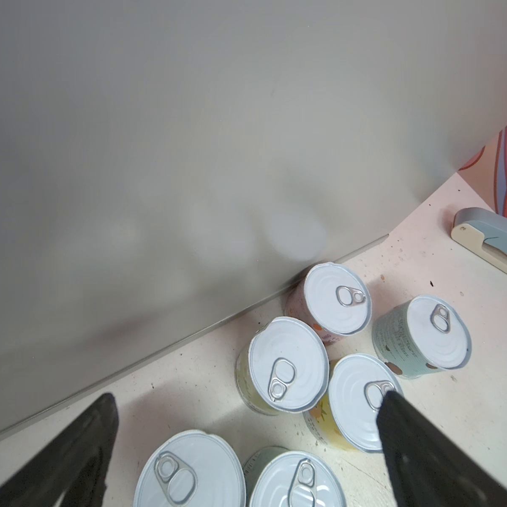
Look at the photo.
Given the lid @ x=192, y=470 and the can @ x=421, y=336, the closer one to the gripper is the lid.
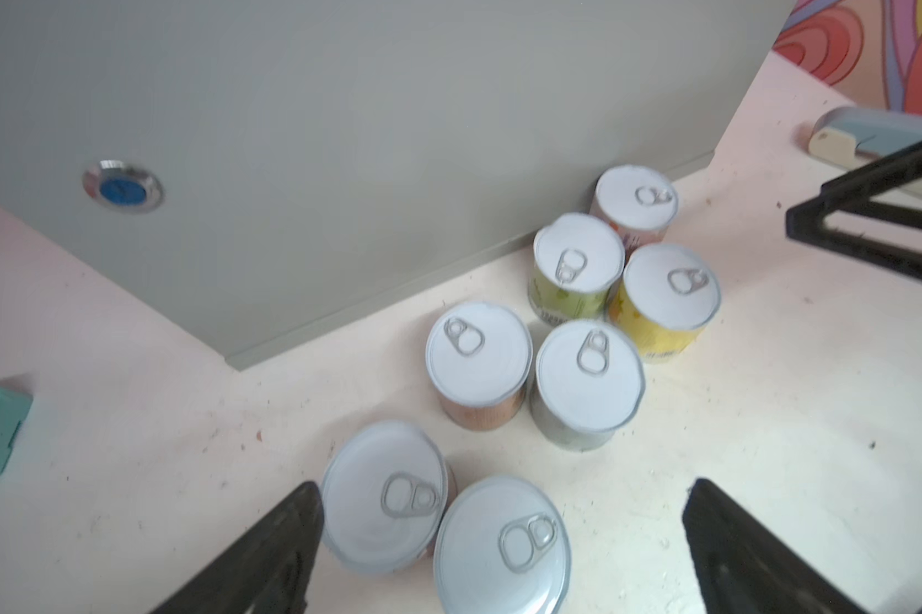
Given the white-lidded can @ x=589, y=390 and the yellow can @ x=666, y=303, the closer one to the gripper is the white-lidded can.
